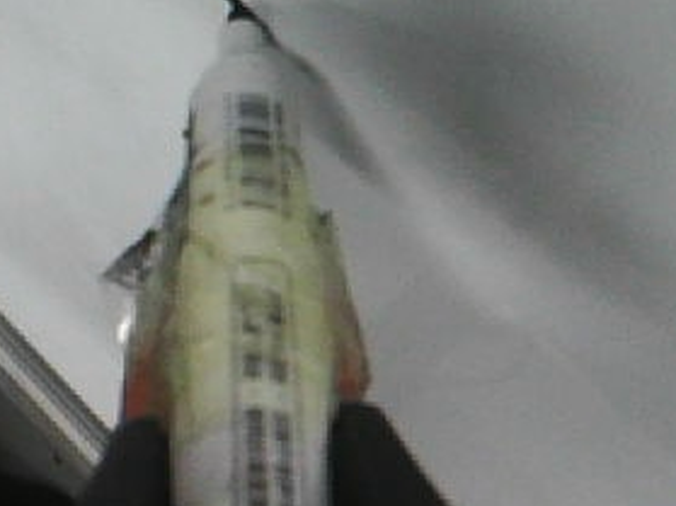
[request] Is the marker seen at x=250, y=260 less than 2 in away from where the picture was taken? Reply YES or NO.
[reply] NO
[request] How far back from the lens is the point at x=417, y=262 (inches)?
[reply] 6.6 in
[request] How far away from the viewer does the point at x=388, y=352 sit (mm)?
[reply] 184 mm
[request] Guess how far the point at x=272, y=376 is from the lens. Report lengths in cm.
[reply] 10.9 cm
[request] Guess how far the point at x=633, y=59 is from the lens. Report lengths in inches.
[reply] 5.0 in
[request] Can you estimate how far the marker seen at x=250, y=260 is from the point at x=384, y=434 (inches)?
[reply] 0.9 in
